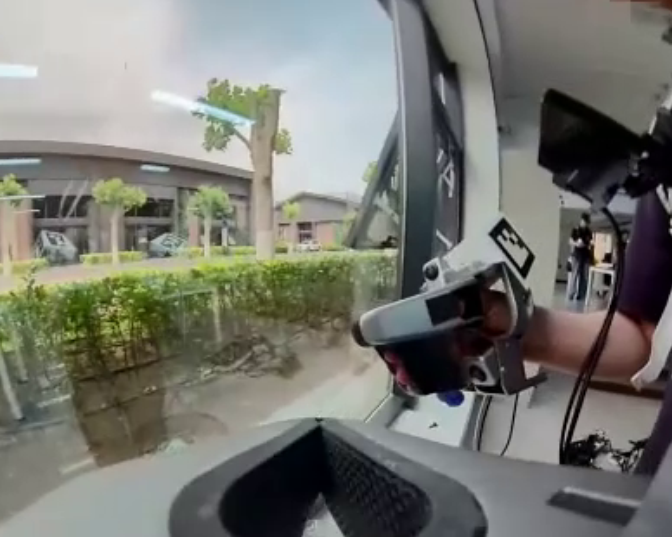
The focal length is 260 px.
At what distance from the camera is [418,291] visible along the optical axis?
102.1cm

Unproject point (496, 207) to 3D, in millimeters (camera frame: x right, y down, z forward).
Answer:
(1003, -399, 1526)

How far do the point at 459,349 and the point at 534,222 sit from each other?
5.492 feet

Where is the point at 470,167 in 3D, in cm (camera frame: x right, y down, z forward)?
(86.8, -66.4, 158.5)

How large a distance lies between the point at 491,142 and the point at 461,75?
20.64 inches

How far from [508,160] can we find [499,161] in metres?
0.06

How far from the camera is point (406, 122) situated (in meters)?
0.96

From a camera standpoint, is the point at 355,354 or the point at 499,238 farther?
the point at 355,354

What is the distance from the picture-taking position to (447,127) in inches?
49.18

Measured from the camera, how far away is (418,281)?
101.6 centimetres

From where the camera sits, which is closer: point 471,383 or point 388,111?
point 471,383

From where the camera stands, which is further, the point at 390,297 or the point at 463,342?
the point at 390,297

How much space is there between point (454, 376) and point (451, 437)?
906 mm

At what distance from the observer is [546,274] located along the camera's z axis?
1.39 m

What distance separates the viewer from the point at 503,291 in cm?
19.9

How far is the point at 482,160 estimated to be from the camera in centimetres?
153.5

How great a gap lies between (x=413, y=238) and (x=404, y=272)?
140 millimetres

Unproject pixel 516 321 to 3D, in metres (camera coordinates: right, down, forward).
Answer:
(0.142, 0.038, 0.183)

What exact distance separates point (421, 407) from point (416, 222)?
2.558 ft

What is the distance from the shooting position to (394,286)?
1.07 metres

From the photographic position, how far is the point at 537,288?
142.4cm
